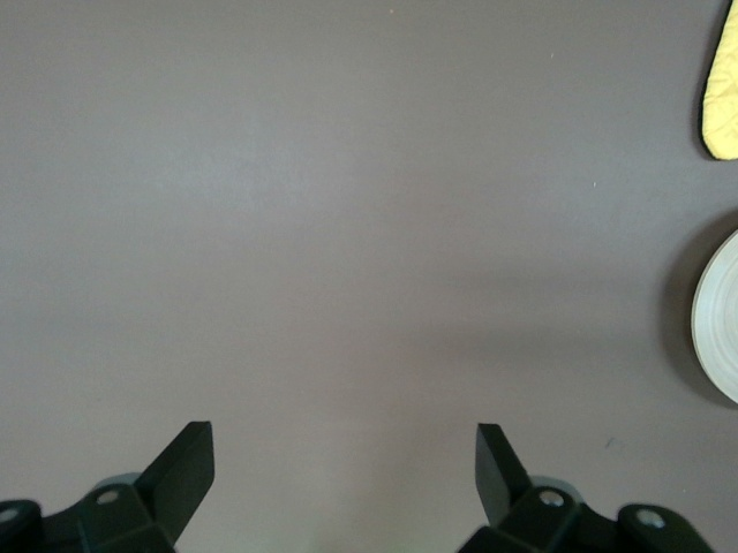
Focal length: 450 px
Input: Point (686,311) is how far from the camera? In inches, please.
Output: 24.9 inches, roughly.
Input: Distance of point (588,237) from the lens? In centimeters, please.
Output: About 62.0 centimeters.
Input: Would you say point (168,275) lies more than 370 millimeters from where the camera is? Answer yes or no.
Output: yes
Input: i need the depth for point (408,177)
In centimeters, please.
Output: It's roughly 61.2 centimeters from the lens.
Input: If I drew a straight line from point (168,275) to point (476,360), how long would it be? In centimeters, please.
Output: Approximately 46.0 centimeters.
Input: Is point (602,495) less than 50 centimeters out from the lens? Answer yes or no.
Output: no
